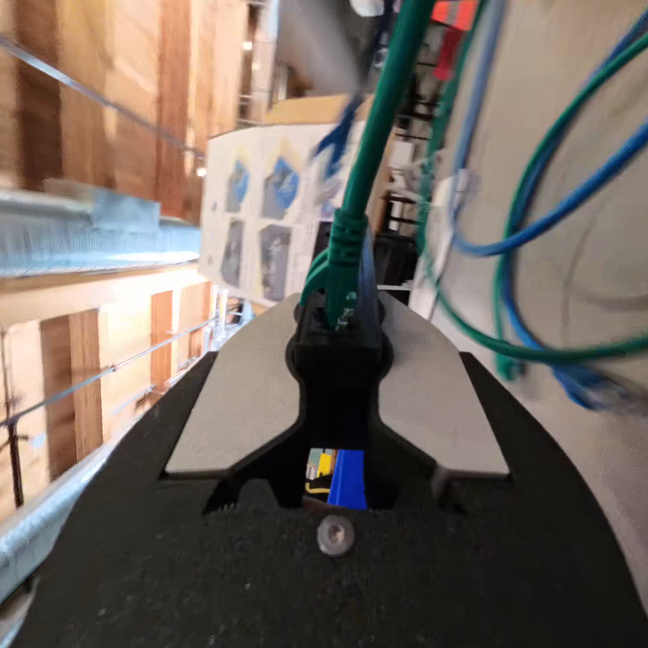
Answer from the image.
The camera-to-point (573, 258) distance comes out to seventeen centimetres.
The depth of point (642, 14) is fifteen centimetres.
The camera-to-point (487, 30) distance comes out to forty-two centimetres.
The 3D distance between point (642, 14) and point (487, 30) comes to thirty-eight centimetres.
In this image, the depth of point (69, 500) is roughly two hundred eighty-one centimetres.
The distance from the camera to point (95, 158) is two hundred seventy-six centimetres.
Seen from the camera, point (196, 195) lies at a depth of four hundred ninety-seven centimetres.
